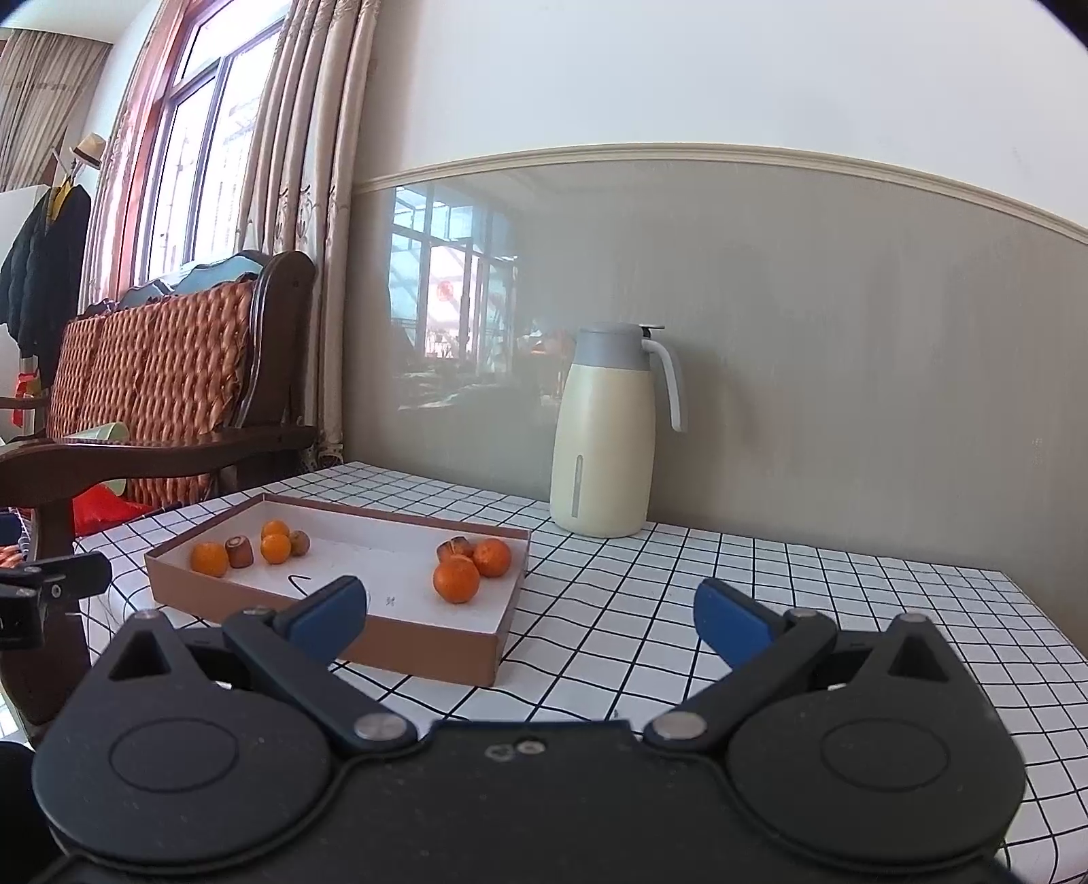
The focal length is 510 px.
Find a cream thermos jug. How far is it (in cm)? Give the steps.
Location: (606, 434)
Edges: (605, 538), (635, 323)
Apparent span = √((635 - 605)² + (538 - 323)²) = 217 px
True span ≈ 26.9 cm
Depth = focal length × true span / apparent span = 510 × 26.9 / 217 = 63.2 cm
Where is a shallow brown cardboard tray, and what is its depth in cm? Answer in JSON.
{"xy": [421, 652], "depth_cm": 32.9}
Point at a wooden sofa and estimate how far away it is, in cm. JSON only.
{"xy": [156, 381], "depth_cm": 92.2}
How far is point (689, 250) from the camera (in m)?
0.66
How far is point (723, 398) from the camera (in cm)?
67.7
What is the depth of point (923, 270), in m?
0.52
